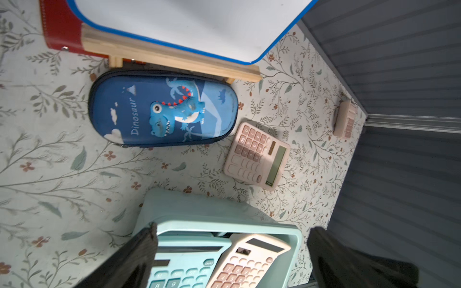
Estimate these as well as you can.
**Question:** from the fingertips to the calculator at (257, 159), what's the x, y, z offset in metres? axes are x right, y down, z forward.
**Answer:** (0.063, -0.016, 0.283)

